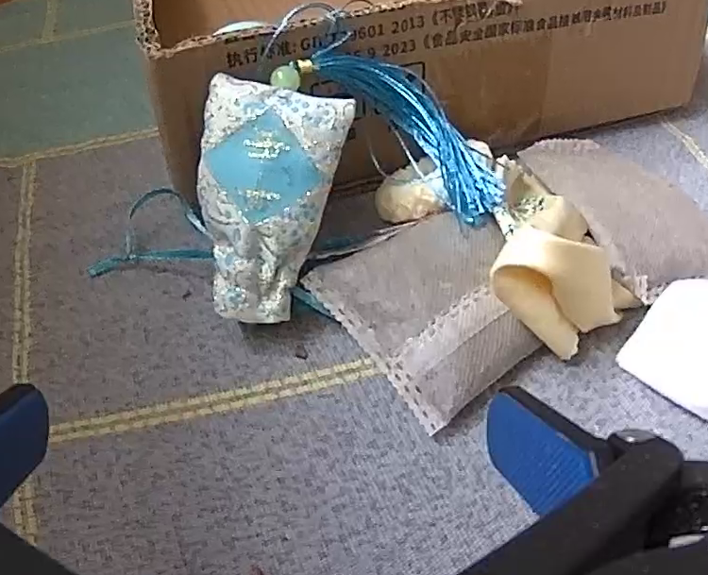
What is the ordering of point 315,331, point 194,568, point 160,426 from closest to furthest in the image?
point 194,568 < point 160,426 < point 315,331

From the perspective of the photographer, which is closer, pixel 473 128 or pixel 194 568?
pixel 194 568

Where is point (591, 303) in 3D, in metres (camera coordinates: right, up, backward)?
(0.073, -0.006, -0.207)

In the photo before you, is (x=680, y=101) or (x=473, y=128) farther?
(x=680, y=101)

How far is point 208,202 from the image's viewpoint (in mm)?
220

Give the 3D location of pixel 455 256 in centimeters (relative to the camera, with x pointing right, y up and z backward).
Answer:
(3.4, 1.0, -23.1)

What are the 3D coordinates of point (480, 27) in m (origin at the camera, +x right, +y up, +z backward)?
(0.048, 0.094, -0.244)

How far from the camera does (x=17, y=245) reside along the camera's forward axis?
0.260 m

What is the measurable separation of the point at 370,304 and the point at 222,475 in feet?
0.230

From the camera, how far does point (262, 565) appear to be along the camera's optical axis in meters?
0.178

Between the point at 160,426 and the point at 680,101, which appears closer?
the point at 160,426

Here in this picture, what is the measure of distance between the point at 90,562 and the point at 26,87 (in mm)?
270

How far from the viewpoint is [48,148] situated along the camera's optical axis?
0.303 meters

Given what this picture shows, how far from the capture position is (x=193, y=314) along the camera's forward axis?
23.8cm

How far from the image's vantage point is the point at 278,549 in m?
0.181

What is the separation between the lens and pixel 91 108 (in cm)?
32.6

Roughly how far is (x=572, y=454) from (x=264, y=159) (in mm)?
140

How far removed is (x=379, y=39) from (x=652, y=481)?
0.612 ft

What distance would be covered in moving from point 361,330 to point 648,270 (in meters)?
0.102

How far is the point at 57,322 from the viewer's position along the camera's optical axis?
0.233 metres

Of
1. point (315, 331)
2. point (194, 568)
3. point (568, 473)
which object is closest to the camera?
point (568, 473)

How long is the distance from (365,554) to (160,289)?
0.396ft

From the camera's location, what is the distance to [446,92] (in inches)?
10.23
